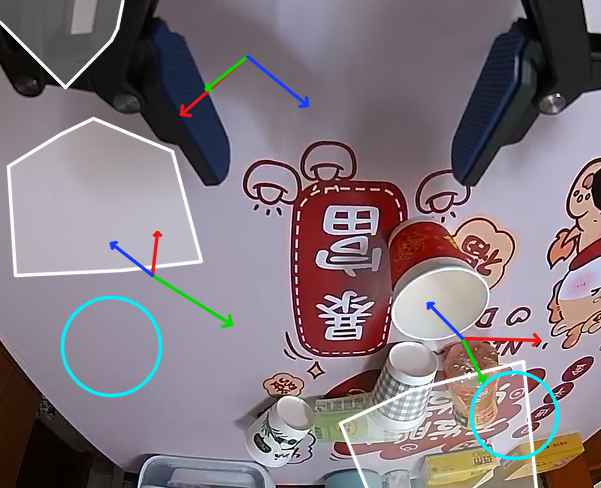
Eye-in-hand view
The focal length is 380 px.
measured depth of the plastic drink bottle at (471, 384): 34.4cm
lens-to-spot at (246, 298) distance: 35.0cm
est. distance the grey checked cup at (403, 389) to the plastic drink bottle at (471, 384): 7.4cm
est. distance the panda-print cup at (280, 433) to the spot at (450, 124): 37.9cm
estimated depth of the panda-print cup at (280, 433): 41.3cm
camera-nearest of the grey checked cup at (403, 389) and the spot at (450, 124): The spot at (450, 124)
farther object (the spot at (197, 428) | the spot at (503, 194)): The spot at (197, 428)
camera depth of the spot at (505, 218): 28.8cm
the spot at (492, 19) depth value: 19.6cm
